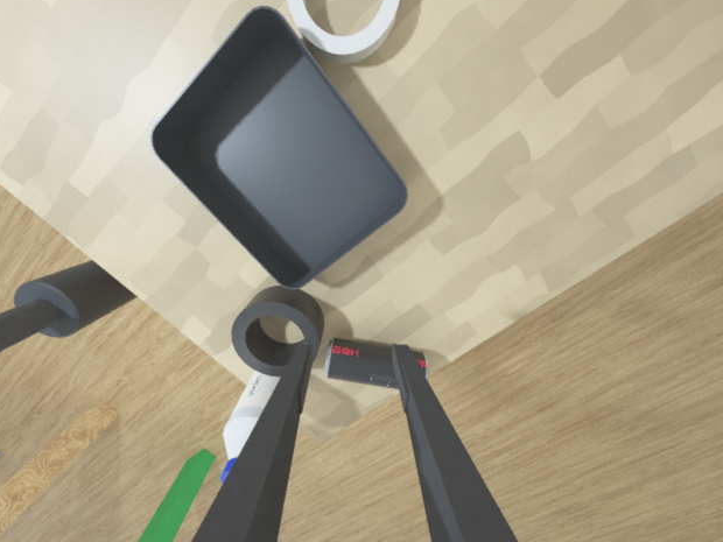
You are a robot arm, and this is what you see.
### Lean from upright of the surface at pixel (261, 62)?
89°.

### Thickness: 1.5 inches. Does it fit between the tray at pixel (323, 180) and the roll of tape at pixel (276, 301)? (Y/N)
N.

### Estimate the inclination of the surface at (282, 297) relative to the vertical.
1°.

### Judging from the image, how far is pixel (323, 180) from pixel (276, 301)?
6.1 inches.

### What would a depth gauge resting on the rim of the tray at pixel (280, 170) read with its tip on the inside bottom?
2.0 inches.

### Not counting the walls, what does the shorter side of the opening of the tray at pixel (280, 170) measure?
6.7 inches.

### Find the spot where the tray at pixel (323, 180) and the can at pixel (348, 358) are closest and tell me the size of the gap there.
3.7 inches.

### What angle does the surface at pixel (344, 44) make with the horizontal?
0°.

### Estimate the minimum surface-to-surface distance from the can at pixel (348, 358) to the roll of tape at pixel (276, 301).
0.4 inches.

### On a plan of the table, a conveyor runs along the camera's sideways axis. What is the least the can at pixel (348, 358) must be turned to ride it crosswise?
82°.

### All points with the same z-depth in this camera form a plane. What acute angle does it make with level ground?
21°.

